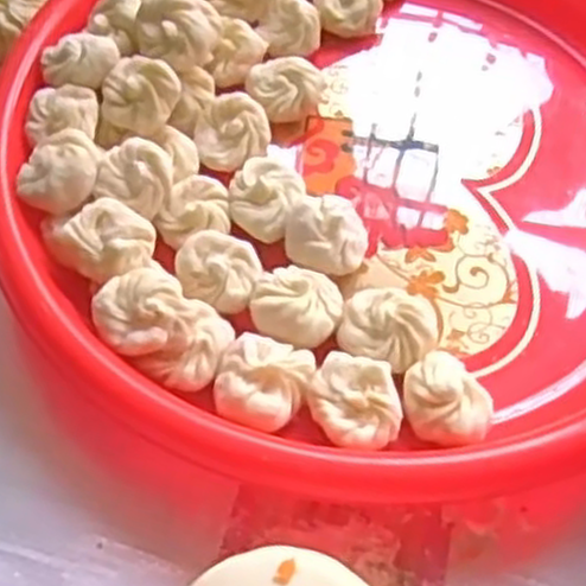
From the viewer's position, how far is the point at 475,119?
39.6 cm

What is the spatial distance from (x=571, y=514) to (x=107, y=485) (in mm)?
159

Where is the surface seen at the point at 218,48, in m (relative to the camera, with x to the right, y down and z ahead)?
(-0.032, -0.106, 0.392)

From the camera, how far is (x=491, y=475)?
0.28 meters

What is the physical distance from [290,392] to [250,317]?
36mm

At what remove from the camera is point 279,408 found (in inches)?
12.09

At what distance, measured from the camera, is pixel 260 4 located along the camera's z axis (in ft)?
1.34

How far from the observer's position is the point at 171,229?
0.35 meters

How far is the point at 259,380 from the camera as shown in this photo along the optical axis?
0.31 metres

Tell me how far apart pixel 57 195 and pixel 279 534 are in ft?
0.48

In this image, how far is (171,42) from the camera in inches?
14.44

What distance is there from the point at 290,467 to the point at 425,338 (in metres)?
0.07

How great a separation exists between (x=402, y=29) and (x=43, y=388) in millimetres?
232

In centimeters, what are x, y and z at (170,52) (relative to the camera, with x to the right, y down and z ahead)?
(-5.0, -9.8, 36.8)

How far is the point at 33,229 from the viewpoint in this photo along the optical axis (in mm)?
336

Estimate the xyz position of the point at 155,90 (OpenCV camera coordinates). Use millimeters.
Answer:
(-55, -81, 362)

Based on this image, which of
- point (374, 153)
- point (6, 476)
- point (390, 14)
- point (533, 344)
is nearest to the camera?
point (6, 476)

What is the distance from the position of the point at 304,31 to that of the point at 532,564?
24.5cm

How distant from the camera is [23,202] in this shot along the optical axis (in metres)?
0.34

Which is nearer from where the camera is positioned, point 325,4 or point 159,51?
point 159,51

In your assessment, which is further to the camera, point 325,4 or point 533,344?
point 325,4

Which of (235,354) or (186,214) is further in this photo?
(186,214)

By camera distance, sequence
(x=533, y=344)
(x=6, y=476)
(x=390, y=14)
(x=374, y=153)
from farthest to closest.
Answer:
1. (x=390, y=14)
2. (x=374, y=153)
3. (x=533, y=344)
4. (x=6, y=476)
